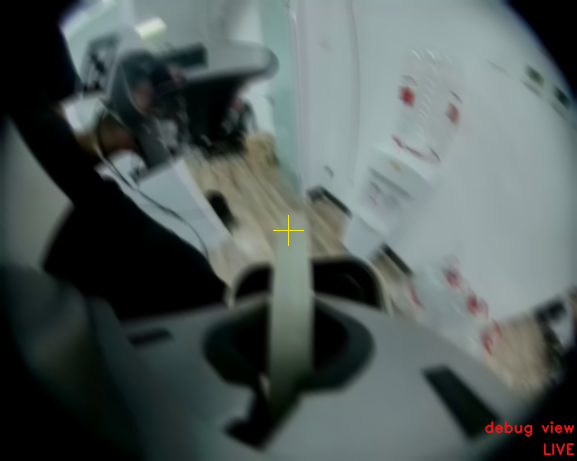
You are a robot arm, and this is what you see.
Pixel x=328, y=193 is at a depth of 4.8 ft.
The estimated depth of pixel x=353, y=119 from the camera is 2.5 ft.
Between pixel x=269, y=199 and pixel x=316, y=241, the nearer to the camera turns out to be pixel x=316, y=241.
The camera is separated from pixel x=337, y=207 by 4.7 ft.
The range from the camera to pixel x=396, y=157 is 1.4 ft.
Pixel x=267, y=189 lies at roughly 5.7 ft from the camera.
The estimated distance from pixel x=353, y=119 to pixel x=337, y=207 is 2.8 ft.
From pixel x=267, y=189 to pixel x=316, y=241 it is 3.2 ft.
